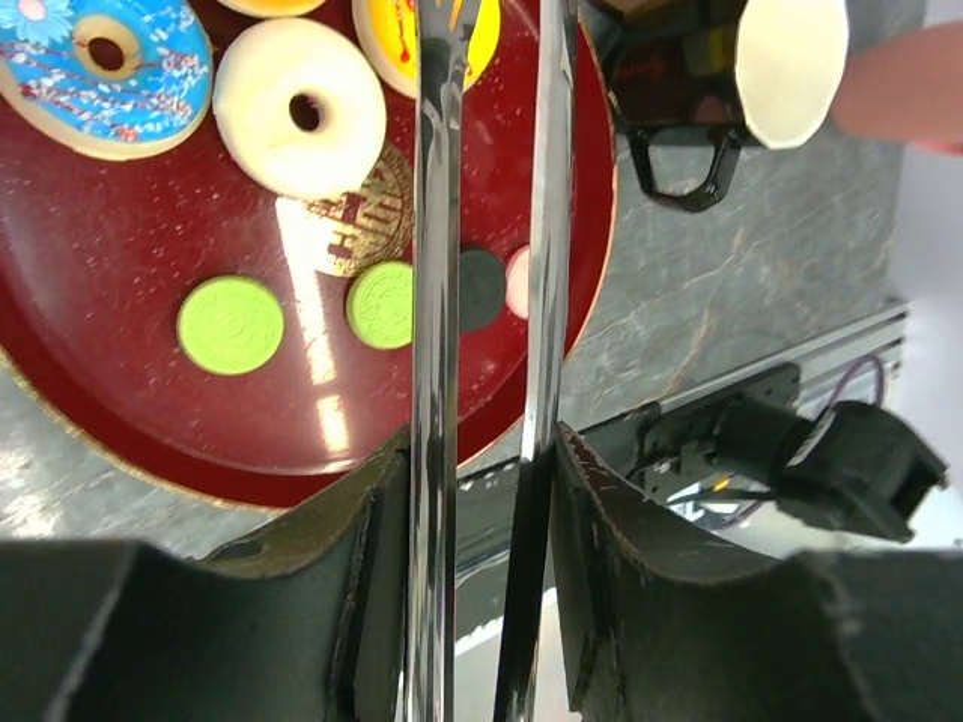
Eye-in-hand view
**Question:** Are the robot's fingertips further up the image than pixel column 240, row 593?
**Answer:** Yes

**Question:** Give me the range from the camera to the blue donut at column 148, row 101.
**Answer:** 205 millimeters

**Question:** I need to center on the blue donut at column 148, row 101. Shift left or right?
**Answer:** Left

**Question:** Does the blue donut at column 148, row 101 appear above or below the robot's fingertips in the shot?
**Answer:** Above

